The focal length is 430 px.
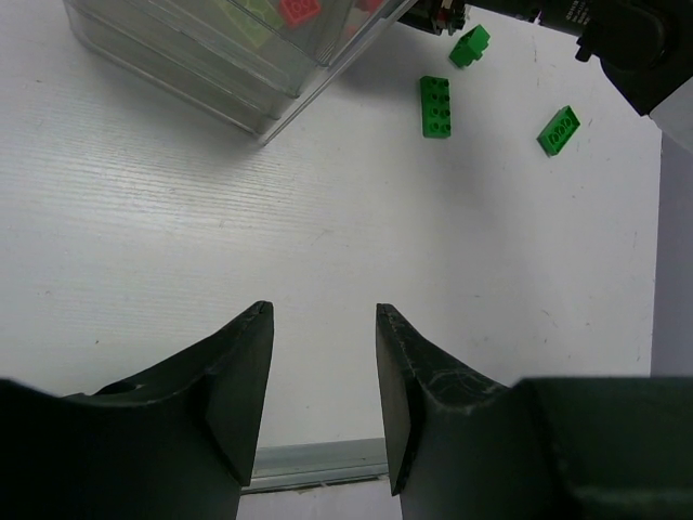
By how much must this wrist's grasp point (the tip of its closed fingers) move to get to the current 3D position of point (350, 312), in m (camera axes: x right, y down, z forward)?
(0.017, 0.032, 0.281)

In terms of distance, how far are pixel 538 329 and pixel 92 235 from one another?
1.660 ft

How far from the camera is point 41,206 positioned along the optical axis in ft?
1.060

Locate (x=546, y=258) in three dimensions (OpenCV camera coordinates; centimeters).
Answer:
(26.7, -0.7, 54.4)

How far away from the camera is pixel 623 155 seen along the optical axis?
1.995ft

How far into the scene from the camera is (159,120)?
14.07 inches

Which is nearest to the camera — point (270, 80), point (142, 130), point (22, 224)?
point (270, 80)

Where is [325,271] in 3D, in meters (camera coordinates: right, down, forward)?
(-0.013, 0.007, 0.419)

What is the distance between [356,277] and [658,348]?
567 mm

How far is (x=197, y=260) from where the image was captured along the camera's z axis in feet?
1.214

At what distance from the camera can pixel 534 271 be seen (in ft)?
1.755

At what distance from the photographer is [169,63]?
0.338 meters

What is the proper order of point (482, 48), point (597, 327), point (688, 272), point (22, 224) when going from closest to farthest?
point (22, 224), point (482, 48), point (597, 327), point (688, 272)

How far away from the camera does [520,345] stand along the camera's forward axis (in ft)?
1.724

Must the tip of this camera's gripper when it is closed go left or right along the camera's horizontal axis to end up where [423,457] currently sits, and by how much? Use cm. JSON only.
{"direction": "right", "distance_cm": 2.0}

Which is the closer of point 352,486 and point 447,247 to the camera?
point 352,486

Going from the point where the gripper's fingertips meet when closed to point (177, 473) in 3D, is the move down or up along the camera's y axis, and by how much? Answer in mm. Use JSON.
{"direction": "down", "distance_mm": 18}

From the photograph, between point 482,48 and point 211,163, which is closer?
point 211,163

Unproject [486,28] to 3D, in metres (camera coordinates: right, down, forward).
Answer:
(0.177, -0.281, 0.503)

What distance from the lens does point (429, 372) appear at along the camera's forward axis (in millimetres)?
85

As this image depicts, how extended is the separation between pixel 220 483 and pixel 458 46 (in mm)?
504

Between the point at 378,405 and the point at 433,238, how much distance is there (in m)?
0.189

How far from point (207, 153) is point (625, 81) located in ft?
1.056

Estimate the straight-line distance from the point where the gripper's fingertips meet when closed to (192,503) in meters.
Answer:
0.078

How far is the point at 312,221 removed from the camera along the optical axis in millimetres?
414

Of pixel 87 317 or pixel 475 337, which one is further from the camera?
pixel 475 337

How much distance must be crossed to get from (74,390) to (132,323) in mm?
66
